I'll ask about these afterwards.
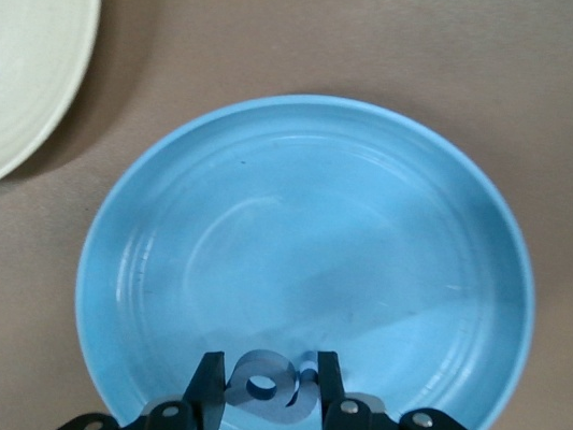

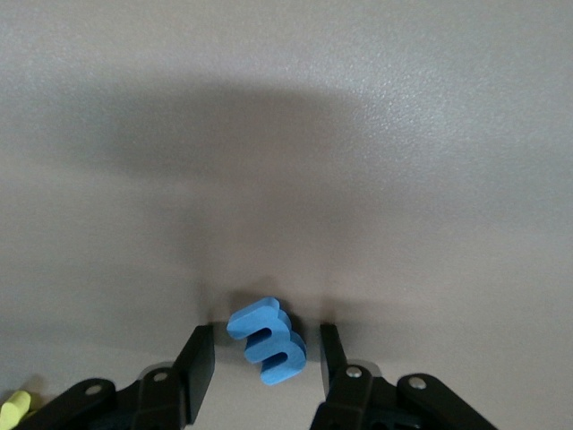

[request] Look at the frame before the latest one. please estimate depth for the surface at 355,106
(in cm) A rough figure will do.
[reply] about 16 centimeters
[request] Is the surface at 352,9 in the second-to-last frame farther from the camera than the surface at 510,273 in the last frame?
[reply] yes
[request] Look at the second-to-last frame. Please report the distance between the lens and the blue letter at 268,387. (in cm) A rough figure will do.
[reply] about 16 centimeters
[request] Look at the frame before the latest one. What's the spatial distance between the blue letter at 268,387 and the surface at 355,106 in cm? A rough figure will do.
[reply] about 11 centimeters
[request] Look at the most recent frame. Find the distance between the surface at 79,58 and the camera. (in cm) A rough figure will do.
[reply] about 13 centimeters
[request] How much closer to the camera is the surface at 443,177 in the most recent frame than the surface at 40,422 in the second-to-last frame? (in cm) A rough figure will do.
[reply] 10 centimeters
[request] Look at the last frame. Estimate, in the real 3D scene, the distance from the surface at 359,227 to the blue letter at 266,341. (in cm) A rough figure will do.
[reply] about 6 centimeters
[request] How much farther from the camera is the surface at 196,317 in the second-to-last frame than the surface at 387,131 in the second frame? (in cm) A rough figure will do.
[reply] 7 centimeters
